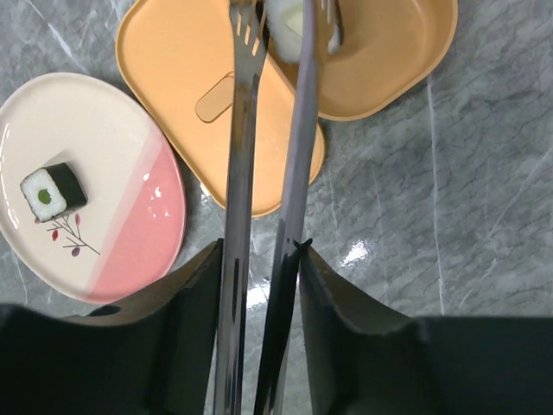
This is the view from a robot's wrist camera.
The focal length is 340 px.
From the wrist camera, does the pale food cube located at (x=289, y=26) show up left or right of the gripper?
Right.
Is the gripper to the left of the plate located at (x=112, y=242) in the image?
No.
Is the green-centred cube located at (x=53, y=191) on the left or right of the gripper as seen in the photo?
Left.
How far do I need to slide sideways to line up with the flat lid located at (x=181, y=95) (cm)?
Left by 6.9 centimeters.
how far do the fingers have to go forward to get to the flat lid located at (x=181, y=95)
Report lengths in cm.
15.5 centimeters.
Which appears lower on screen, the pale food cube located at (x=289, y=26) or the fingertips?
The fingertips.
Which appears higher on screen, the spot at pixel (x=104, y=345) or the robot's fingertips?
The robot's fingertips.
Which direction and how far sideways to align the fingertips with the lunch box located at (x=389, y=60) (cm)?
Right by 8.1 centimeters.
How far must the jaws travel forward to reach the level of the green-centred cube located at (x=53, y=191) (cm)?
10.9 centimeters.
